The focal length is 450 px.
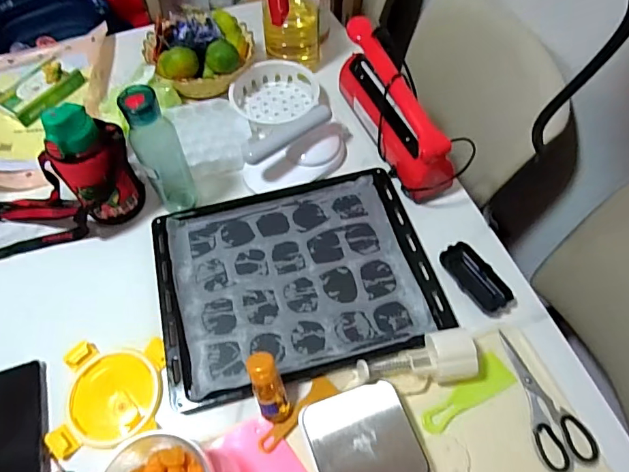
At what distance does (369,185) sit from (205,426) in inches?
17.34

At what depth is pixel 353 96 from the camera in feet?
2.702

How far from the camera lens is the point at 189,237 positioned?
2.309 ft

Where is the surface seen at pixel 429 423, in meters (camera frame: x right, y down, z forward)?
(0.143, 0.234, 0.570)

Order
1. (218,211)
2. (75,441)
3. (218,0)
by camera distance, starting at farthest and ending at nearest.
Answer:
(218,0)
(218,211)
(75,441)

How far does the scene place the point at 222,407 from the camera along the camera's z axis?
0.588 metres

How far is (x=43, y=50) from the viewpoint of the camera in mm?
926

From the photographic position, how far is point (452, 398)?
0.586 meters

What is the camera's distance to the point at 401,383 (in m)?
0.589

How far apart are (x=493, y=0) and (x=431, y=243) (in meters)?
0.446

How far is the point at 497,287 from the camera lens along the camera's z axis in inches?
25.66

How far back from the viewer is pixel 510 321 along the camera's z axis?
0.646 metres

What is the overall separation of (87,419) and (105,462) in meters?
0.057

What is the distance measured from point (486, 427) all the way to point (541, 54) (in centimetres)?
57.8

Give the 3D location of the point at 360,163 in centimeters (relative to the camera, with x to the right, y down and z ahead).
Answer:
(8.1, -13.0, 80.7)

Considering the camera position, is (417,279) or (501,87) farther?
(501,87)

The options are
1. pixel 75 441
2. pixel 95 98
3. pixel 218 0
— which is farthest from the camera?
pixel 218 0

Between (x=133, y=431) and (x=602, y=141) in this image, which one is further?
(x=602, y=141)

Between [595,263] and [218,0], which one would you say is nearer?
[595,263]

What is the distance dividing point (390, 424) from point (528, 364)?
220mm

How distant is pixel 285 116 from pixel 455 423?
581 millimetres

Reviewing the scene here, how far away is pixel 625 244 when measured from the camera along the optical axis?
714 mm

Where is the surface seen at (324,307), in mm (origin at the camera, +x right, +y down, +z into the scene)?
(13, 103, 653)
